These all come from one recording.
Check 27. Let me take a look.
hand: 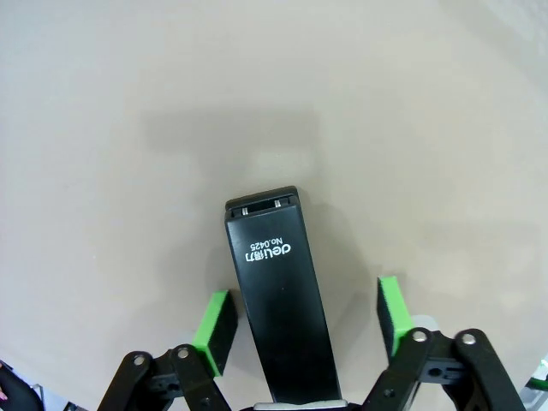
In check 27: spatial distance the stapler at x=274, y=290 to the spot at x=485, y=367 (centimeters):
7.8
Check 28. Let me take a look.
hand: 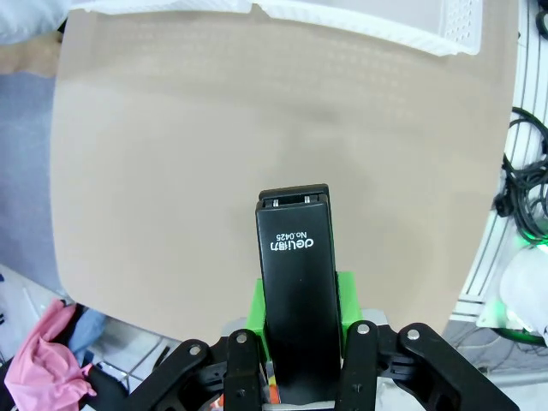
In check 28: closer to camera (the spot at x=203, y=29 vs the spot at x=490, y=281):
spot at x=203, y=29
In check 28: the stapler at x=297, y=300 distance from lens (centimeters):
11.1
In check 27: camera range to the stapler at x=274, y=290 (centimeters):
10.9
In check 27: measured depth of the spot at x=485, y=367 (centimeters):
7.2
